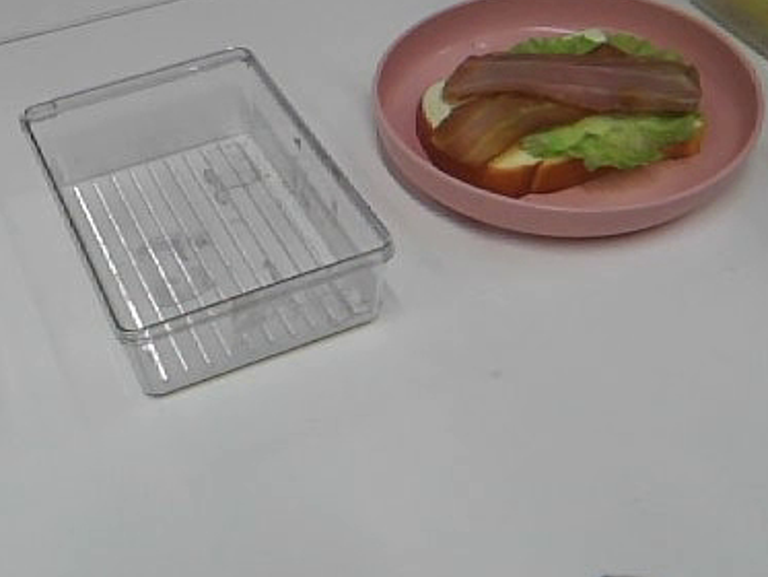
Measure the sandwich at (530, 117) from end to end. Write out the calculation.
Real span ≈ 15.2 cm
Edges: (423, 146), (697, 74)
Span in the image = sqrt((697 - 423)^2 + (146 - 74)^2) = 283 px
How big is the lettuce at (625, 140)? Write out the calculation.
Real span ≈ 8.9 cm
Edges: (524, 146), (692, 137)
Span in the image = sqrt((692 - 524)^2 + (146 - 137)^2) = 168 px
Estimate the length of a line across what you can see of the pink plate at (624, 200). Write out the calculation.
Real span ≈ 20.4 cm
Edges: (375, 112), (762, 112)
Span in the image = 762 - 375 = 387 px
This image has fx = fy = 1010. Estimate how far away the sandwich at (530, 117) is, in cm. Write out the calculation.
Distance from the camera = focal length * real span / span in the image = 1010 * 15.2 / 283 = 54.2 cm
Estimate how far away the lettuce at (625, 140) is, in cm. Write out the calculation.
Distance from the camera = focal length * real span / span in the image = 1010 * 8.9 / 168 = 53.5 cm
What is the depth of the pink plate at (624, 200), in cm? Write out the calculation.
Distance from the camera = focal length * real span / span in the image = 1010 * 20.4 / 387 = 53.2 cm
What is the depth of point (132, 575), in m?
0.410
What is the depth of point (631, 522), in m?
0.414
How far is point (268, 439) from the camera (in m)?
0.452
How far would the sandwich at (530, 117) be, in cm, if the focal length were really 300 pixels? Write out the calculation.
Distance from the camera = focal length * real span / span in the image = 300 * 15.2 / 283 = 16.1 cm
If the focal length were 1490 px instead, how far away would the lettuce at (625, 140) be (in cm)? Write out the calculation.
Distance from the camera = focal length * real span / span in the image = 1490 * 8.9 / 168 = 78.9 cm
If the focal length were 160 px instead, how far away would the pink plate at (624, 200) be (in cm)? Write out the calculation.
Distance from the camera = focal length * real span / span in the image = 160 * 20.4 / 387 = 8.4 cm
